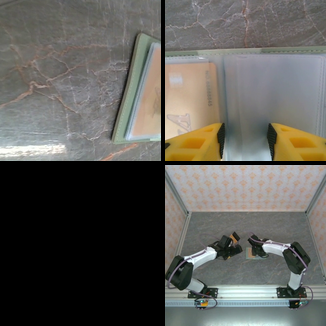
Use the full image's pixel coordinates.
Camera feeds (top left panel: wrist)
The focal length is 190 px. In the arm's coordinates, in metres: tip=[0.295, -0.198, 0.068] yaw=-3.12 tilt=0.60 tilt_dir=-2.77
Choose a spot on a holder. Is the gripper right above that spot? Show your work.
Holder: pixel (130, 101)
Where the gripper would land: (36, 118)
Gap right in the picture ≈ 0.089 m
Gap up in the picture ≈ -0.002 m
Picture right, in the arm's axes = (cos(yaw), sin(yaw)) = (cos(-3.12), sin(-3.12)) = (-1.000, -0.022)
Picture up, in the arm's axes = (-sin(yaw), cos(yaw)) = (0.022, -1.000)
Move = gap right × picture right + gap up × picture up = 0.089 × (-1.000, -0.022) + (-0.002) × (0.022, -1.000) = (-0.089, 0.000) m
New position = tip + move = (0.295, -0.198) + (-0.089, 0.000) = (0.206, -0.198) m
Distance to move = √((-0.089)² + 0.000²) = 0.089 m
Lined up (within 0.02 m)? 0.089 ≥ 0.02, so no
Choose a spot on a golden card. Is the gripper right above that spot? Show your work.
Golden card: pixel (159, 88)
Where the gripper would land: (36, 118)
Gap right in the picture ≈ 0.128 m
Gap up in the picture ≈ 0.004 m
Picture right, in the arm's axes = (cos(yaw), sin(yaw)) = (cos(-3.12), sin(-3.12)) = (-1.000, -0.022)
Picture up, in the arm's axes = (-sin(yaw), cos(yaw)) = (0.022, -1.000)
Move = gap right × picture right + gap up × picture up = 0.128 × (-1.000, -0.022) + 0.004 × (0.022, -1.000) = (-0.128, -0.007) m
New position = tip + move = (0.295, -0.198) + (-0.128, -0.007) = (0.167, -0.205) m
Distance to move = √((-0.128)² + (-0.007)²) = 0.128 m
Lined up (within 0.02 m)? 0.128 ≥ 0.02, so no
